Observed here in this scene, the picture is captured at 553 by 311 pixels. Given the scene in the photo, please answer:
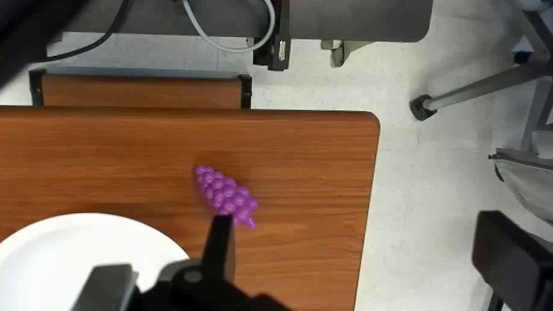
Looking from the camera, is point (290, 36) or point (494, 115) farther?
point (494, 115)

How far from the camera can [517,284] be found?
0.132 metres

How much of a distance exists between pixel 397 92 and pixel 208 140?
961 millimetres

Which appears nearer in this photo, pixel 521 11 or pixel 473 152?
pixel 521 11

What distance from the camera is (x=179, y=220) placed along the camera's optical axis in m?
0.477

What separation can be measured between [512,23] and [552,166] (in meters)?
0.573

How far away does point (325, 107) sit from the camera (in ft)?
4.166

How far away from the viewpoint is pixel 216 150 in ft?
1.515

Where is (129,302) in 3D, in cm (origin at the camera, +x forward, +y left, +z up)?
(10.1, 3.4, -3.4)

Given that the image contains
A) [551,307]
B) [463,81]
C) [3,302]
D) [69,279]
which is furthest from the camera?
[463,81]

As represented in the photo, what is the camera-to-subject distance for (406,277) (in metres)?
1.514

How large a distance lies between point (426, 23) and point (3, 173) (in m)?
0.471

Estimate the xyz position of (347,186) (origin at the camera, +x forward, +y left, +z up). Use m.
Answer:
(0.502, -0.081, -0.035)

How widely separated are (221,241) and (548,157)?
3.037 feet

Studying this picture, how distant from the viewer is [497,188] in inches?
57.72

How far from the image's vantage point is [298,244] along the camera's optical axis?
0.510 metres

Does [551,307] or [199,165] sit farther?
[199,165]

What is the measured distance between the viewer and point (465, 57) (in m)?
1.308

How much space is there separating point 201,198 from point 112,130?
0.372 ft

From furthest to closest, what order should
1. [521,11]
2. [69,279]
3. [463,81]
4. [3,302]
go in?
[463,81] → [521,11] → [69,279] → [3,302]

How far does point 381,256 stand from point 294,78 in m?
0.670

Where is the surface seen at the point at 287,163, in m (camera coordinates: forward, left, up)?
(0.480, -0.011, -0.009)

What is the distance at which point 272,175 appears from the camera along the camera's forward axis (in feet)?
1.578
